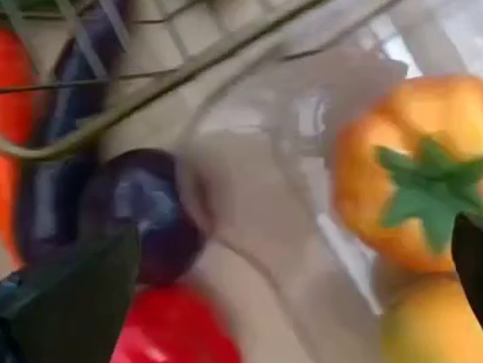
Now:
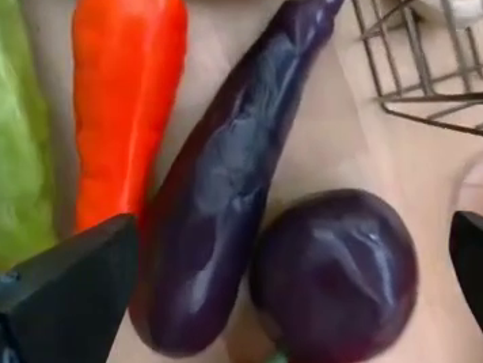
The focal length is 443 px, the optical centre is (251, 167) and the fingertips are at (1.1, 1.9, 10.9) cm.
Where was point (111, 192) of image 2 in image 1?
out of view
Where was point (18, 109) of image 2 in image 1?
out of view
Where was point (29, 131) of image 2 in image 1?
out of view
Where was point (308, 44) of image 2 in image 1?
[96, 46]
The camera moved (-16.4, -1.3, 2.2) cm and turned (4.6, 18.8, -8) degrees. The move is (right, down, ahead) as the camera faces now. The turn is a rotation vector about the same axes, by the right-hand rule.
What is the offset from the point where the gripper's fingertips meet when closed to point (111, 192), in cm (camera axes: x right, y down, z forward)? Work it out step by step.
Same point in image 1: out of view, so can't triangulate
Depth by eye ≈ 16.4 cm
Right of the camera = (x - centre x) * depth / focal length = (111 - 251) * 16.4 / 443 = -5.2 cm
Down from the camera = (y - centre y) * depth / focal length = (192 - 167) * 16.4 / 443 = 0.9 cm
Offset = (right, down, depth) - fingertips = (-5.2, 0.9, 16.4) - (1.1, 1.9, 10.9) = (-6.3, -1.0, 5.5) cm
Would closing now pinch that exact spot? no
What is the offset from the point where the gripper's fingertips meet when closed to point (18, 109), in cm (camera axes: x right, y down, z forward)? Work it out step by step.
Same point in image 1: out of view, so can't triangulate
Depth by eye ≈ 14.6 cm
Right of the camera = (x - centre x) * depth / focal length = (18 - 251) * 14.6 / 443 = -7.7 cm
Down from the camera = (y - centre y) * depth / focal length = (109 - 167) * 14.6 / 443 = -1.9 cm
Offset = (right, down, depth) - fingertips = (-7.7, -1.9, 14.6) - (1.1, 1.9, 10.9) = (-8.8, -3.8, 3.7) cm
Would closing now pinch that exact spot? no
